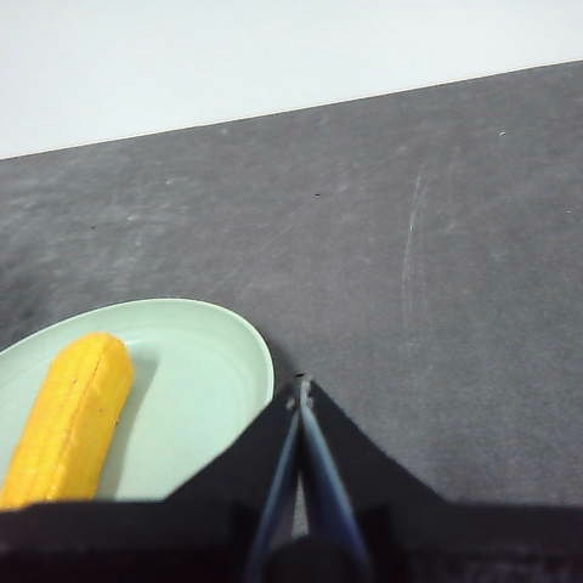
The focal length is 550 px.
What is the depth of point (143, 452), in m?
0.281
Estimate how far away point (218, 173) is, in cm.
60.0
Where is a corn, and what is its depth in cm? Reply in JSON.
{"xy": [71, 419], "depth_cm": 25.9}
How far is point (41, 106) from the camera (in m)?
0.755
